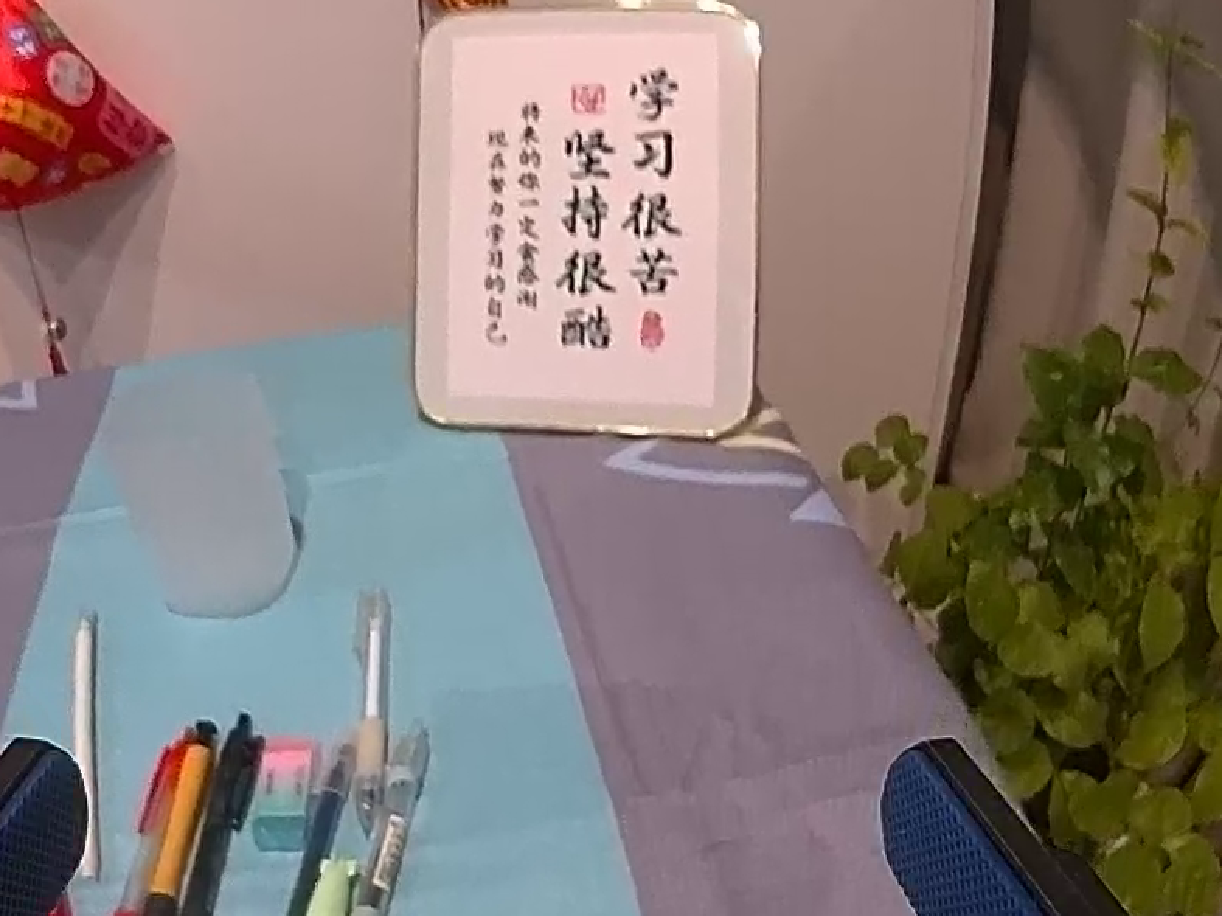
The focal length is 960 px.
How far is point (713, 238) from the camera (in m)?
0.492
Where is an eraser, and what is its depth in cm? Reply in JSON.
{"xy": [283, 791], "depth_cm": 32.9}
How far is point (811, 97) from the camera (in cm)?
78.5
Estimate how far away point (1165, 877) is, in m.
0.405
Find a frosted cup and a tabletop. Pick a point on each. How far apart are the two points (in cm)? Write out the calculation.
Frosted cup: at (205, 503), depth: about 39.2 cm
Tabletop: at (808, 651), depth: about 37.7 cm
Difference across the image: about 25.9 cm
Depth difference = 39.2 - 37.7 = 1.5 cm
Total distance = sqrt(difference across the image^2 + depth difference^2) = sqrt(25.9^2 + 1.5^2) = 25.9 cm
